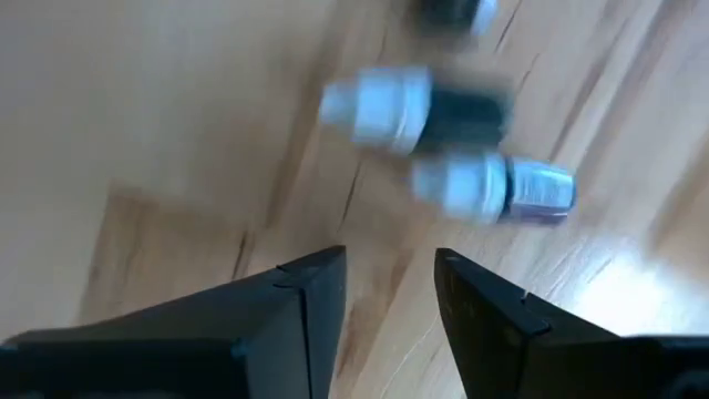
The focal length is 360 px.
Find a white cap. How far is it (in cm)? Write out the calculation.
Location: (459, 181)
Endpoints: (414, 190), (507, 187)
Span in the image = sqrt((507 - 414)^2 + (190 - 187)^2) = 93 px
True span ≈ 2.6 cm
Depth = focal length * true span / span in the image = 360 * 2.6 / 93 = 10.1 cm
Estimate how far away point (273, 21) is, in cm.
8.8
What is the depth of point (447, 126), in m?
0.090
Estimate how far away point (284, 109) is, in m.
0.094
